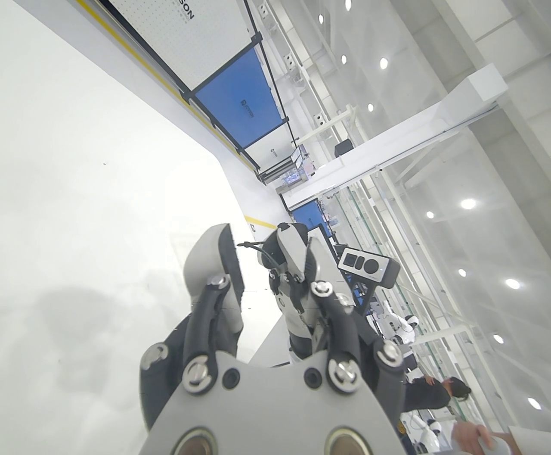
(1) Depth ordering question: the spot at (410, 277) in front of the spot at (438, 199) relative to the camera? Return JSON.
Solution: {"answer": false}
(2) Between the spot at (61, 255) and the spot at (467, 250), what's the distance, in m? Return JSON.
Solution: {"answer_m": 4.45}
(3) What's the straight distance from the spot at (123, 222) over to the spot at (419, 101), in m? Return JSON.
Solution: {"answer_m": 3.87}
